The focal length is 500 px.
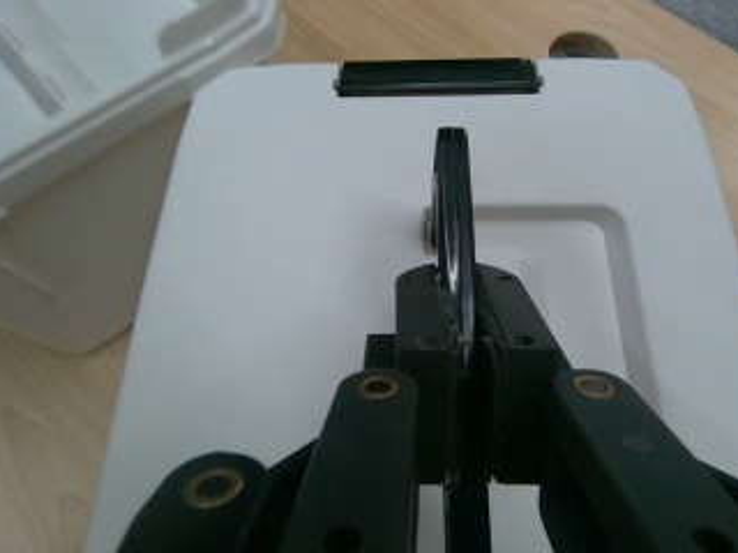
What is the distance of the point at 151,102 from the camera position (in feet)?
0.609

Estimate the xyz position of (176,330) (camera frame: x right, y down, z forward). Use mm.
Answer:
(-42, 12, 114)

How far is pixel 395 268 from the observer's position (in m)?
0.119

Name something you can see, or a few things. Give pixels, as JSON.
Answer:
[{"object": "black handle", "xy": [453, 217]}, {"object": "black clip", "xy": [439, 77]}]

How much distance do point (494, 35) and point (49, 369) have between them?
357mm

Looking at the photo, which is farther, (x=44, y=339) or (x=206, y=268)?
(x=44, y=339)

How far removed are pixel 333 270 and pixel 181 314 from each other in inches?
1.40

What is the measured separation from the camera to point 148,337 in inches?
4.48

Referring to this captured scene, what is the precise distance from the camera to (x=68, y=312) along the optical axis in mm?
240

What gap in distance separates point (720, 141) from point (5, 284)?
0.398 m

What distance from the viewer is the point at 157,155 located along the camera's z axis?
0.208 meters

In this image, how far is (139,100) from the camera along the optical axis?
0.183 meters

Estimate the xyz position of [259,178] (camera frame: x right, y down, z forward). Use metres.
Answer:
(-0.030, -0.027, 0.141)

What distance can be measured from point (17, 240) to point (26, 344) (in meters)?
0.116

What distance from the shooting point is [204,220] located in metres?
0.134

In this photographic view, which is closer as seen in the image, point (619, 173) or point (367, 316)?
point (367, 316)

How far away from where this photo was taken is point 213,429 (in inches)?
4.06

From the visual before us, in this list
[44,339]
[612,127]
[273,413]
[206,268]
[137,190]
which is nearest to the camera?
[273,413]
